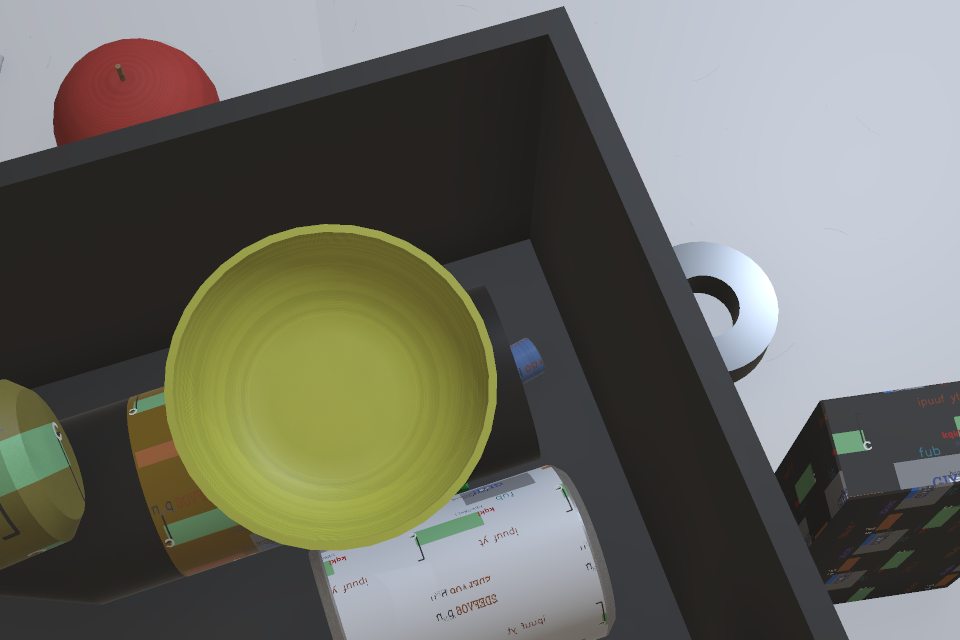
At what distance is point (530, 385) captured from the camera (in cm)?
66.3

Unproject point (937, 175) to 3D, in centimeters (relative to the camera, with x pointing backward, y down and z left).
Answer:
(-71.6, -7.3, -23.0)

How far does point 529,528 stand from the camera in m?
0.558

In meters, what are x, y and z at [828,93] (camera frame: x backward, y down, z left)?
(-0.735, -0.117, -0.180)

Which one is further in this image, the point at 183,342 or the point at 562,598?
the point at 562,598

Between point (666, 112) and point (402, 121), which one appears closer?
point (402, 121)

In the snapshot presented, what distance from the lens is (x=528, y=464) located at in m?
0.647

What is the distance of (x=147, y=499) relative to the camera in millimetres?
540

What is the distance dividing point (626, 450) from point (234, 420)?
0.184 m

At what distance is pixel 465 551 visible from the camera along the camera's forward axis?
55.4 centimetres

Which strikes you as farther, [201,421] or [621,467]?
[621,467]

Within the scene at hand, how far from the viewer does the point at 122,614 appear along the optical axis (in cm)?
61.6

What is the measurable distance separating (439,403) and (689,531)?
113mm

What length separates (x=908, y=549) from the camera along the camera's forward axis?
54.7cm

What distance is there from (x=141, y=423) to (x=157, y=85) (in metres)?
0.177

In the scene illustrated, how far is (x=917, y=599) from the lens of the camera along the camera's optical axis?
0.626 metres

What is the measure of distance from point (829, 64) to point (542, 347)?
0.734 feet
